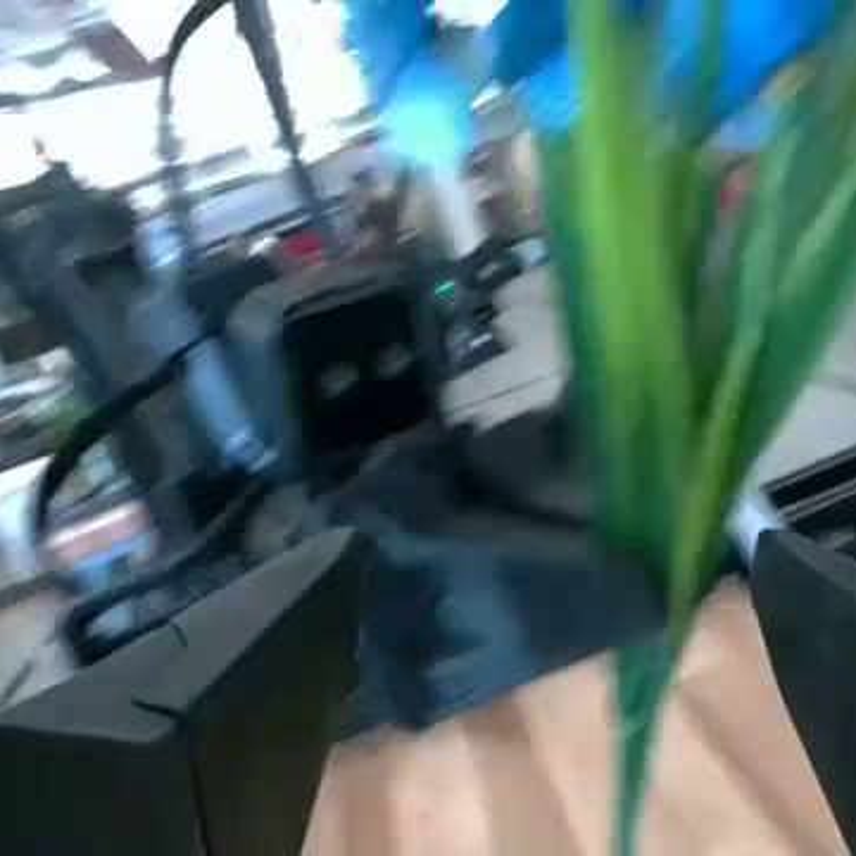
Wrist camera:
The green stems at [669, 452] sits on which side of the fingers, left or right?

right

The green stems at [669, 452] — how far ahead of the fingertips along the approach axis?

1.0 inches

